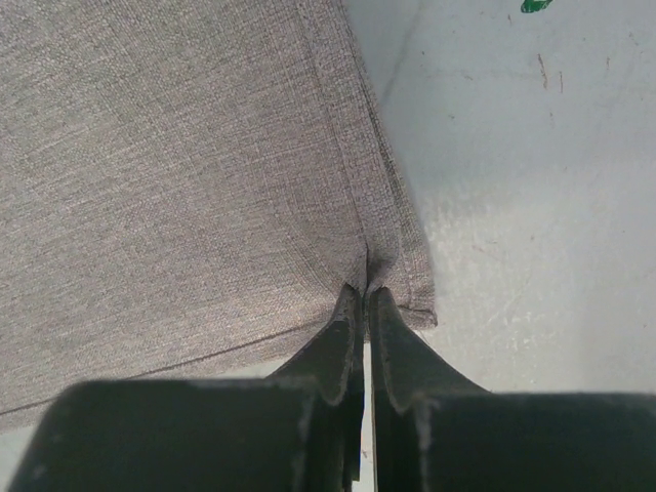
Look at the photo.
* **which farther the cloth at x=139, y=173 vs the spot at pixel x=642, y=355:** The spot at pixel x=642, y=355
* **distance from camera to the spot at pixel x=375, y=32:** 123 mm
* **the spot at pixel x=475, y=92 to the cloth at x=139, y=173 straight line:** 110 mm
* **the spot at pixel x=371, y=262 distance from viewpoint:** 158 mm
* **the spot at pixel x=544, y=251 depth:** 155 mm
